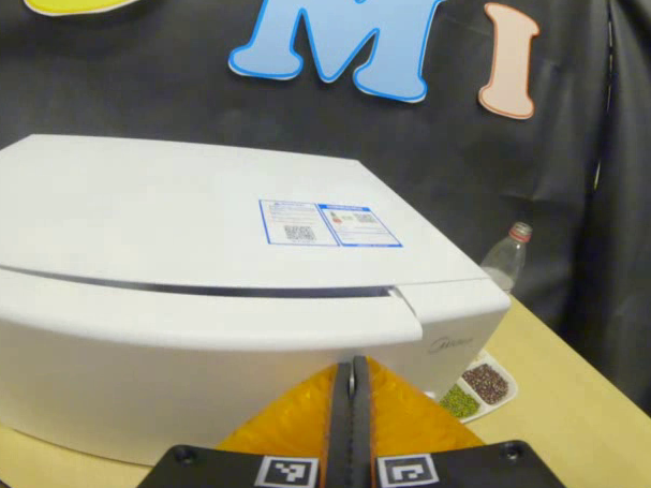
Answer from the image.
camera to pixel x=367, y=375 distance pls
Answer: 12.9 cm
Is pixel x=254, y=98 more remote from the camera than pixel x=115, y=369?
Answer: yes
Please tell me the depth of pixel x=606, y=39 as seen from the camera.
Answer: 56.1 cm
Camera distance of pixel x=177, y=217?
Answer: 20.4 cm
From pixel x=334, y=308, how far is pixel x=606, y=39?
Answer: 114.1 cm
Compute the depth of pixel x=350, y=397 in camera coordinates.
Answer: 11.6 cm
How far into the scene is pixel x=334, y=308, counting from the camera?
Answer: 16.4 cm
